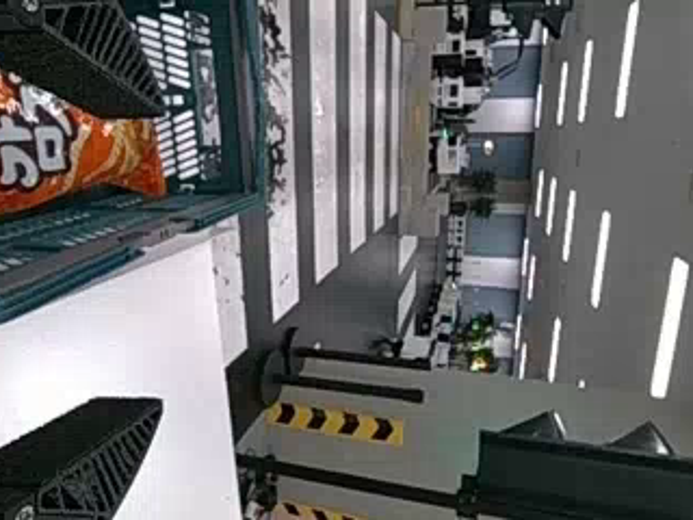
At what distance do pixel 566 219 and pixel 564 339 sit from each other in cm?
213.1

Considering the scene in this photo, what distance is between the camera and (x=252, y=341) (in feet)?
8.204

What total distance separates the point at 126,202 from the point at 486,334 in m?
11.314

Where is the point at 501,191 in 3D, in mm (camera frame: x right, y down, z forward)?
(4564, -2016, 13873)

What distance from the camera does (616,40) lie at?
6.031 metres

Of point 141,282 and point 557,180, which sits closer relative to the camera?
point 141,282

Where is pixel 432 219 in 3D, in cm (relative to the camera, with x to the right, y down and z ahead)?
(123.2, -57.9, 679.8)

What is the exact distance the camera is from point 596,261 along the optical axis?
630.1cm

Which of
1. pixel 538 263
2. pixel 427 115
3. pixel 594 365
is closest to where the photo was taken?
pixel 594 365

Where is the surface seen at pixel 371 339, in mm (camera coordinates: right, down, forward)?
(287, 918, 5466)

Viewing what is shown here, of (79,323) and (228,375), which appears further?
(228,375)

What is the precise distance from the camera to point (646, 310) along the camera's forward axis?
4.405 meters

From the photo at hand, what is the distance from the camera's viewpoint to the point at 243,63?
429 millimetres

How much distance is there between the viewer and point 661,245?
413.0 cm

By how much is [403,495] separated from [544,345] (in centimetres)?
860.0

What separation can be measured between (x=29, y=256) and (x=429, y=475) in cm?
260.8

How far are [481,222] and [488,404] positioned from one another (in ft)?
39.385

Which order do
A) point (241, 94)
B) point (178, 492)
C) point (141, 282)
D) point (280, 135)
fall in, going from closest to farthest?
1. point (241, 94)
2. point (141, 282)
3. point (178, 492)
4. point (280, 135)

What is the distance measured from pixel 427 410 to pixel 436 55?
24.206 feet

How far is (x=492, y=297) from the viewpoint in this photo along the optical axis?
14410 millimetres

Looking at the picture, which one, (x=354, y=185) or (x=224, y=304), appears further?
(x=354, y=185)

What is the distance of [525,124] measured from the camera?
527.26 inches

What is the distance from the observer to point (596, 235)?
6.430 meters
